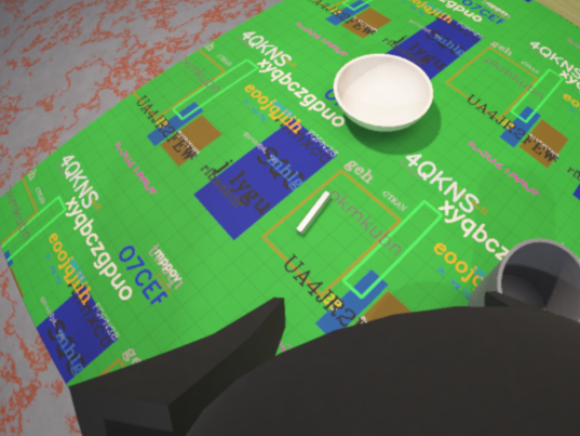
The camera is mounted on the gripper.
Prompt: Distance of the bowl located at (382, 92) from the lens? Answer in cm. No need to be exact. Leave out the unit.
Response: 46

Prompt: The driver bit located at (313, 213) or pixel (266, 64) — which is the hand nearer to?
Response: driver bit located at (313, 213)

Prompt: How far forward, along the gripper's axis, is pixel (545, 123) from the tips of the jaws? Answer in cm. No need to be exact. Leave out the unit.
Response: 31

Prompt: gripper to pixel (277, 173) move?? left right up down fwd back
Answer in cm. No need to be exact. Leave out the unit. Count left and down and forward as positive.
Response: 9, -5, 26

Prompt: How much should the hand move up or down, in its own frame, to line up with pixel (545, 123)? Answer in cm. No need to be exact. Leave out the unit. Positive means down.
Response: -10

